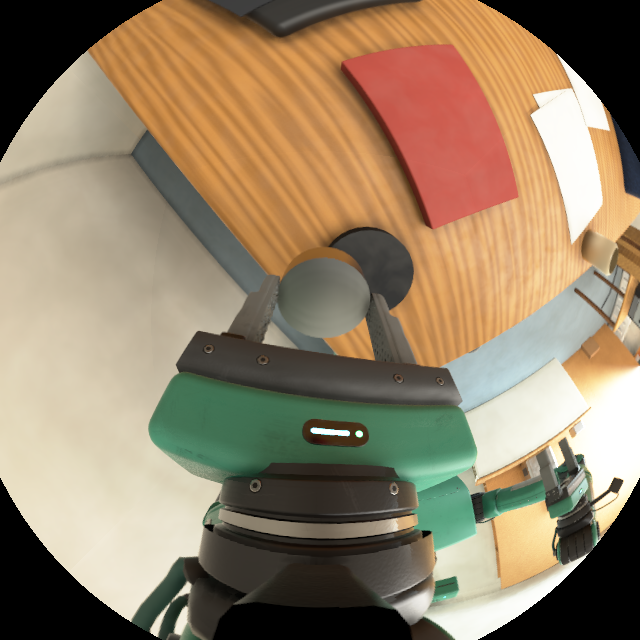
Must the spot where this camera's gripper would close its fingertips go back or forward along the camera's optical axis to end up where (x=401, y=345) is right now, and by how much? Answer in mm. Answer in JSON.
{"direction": "back", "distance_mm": 51}

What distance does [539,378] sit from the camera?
59.73 inches

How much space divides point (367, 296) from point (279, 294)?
0.213 feet

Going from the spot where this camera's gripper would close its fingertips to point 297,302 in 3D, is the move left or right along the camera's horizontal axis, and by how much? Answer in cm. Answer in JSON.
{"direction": "left", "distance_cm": 2.0}

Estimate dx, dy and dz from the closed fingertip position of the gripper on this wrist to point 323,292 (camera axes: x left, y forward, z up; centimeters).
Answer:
(0.1, -0.9, 0.1)

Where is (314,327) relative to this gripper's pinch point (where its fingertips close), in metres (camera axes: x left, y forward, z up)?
(0.008, 0.010, -0.025)

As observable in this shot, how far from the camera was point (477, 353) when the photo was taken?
1423 mm

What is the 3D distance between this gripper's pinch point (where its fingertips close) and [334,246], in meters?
0.131

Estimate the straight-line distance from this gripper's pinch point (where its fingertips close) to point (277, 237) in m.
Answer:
0.171

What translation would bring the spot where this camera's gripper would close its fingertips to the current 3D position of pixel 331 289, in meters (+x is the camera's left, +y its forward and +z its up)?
(-0.005, -0.011, 0.003)

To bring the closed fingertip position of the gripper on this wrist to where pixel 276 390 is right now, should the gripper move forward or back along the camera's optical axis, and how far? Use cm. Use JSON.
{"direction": "back", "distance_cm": 9.9}

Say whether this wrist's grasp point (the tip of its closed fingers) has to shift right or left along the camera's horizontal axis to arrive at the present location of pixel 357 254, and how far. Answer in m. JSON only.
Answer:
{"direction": "right", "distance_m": 0.046}

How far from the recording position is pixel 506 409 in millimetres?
1633

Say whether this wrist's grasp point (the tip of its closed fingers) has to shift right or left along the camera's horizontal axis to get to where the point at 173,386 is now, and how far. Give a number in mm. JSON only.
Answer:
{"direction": "left", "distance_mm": 49}

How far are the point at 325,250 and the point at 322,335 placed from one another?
2.72 inches

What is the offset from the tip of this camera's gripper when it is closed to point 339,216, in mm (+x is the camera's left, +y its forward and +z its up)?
(-23, 104, 121)

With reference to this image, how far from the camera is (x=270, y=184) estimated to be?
0.242 meters

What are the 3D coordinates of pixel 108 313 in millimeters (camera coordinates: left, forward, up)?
(676, 449, 21)

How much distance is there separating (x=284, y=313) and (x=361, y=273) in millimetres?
66

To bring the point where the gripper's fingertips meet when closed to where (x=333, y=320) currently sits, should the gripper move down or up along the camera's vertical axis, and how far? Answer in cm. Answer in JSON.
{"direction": "down", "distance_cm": 2.0}
